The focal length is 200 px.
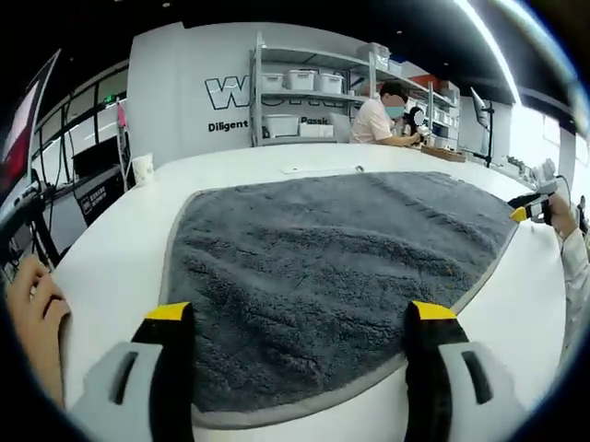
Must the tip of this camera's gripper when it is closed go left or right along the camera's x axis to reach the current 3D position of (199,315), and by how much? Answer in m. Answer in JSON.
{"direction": "left", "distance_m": 0.065}

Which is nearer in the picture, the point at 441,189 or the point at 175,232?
the point at 175,232

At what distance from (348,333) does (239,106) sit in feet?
8.975

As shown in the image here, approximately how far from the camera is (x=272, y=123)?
2.086 meters

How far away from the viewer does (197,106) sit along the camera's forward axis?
193.6 centimetres

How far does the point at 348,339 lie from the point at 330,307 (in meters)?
0.027

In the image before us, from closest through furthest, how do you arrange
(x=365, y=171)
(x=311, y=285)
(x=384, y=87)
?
(x=311, y=285) → (x=365, y=171) → (x=384, y=87)

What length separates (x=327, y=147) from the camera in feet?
2.920

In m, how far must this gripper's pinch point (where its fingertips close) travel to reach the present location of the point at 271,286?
0.021

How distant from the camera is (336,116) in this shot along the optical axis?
57.45 inches

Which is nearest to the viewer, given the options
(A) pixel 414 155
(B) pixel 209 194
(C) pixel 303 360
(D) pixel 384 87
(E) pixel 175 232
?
(C) pixel 303 360

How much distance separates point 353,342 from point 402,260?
3.72 inches

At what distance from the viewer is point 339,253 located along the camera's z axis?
17.1 centimetres

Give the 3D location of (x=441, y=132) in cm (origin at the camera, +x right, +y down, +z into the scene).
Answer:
(339.8, -211.3, 336.2)

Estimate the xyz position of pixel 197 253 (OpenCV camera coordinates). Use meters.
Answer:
(-0.096, 0.031, 0.165)

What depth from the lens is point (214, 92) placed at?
195.2cm

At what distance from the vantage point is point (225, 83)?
76.90 inches

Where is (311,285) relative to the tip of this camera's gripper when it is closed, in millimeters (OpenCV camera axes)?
(12, -3, 12)

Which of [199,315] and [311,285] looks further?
[311,285]

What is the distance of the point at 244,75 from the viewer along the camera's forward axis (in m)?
1.995

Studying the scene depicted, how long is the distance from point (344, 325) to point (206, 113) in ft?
8.904

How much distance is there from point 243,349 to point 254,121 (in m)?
2.572

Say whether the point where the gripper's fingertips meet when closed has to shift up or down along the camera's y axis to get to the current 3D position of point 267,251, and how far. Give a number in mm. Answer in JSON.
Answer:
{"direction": "up", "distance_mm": 22}

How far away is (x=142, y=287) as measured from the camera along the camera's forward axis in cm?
12.4

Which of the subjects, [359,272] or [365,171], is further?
[365,171]

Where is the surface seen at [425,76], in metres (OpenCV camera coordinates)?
(2.965, -3.367, 2.860)

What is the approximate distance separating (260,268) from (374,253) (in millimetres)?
102
